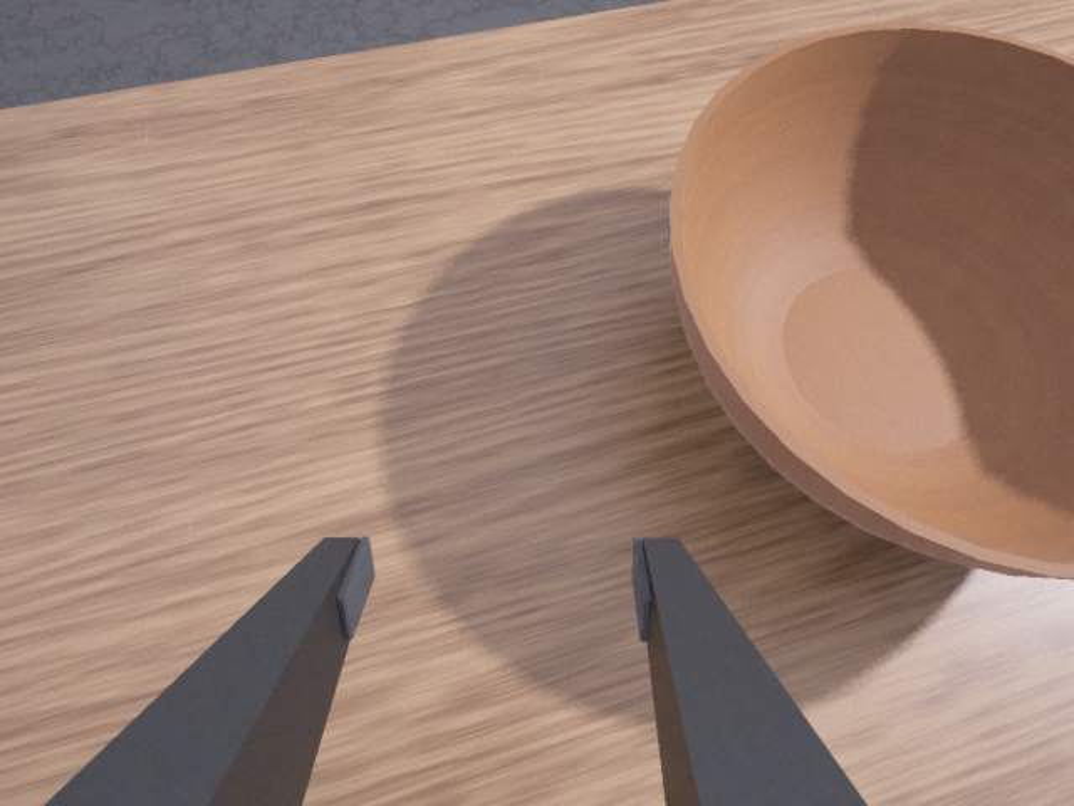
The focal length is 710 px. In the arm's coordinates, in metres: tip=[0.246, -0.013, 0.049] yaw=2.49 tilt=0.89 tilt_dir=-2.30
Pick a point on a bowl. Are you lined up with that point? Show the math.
Bowl: pixel (895, 282)
Spot straight below the gripper: (499, 636)
Offset right in the picture ≈ 0.143 m
Offset up in the picture ≈ 0.128 m
Picture right, in the arm's axes = (cos(yaw), sin(yaw)) = (cos(2.49), sin(2.49)) = (-0.795, 0.606)
Picture up, in the arm's axes = (-sin(yaw), cos(yaw)) = (-0.606, -0.795)
Move = offset right × picture right + offset up × picture up = 0.143 × (-0.795, 0.606) + 0.128 × (-0.606, -0.795) = (-0.191, -0.015) m
Target = tip + move = (0.246, -0.013) + (-0.191, -0.015) = (0.055, -0.028) m
Length of the move = √((-0.191)² + (-0.015)²) = 0.192 m
Lined up (within 0.02 m)? 0.192 ≥ 0.02, so no
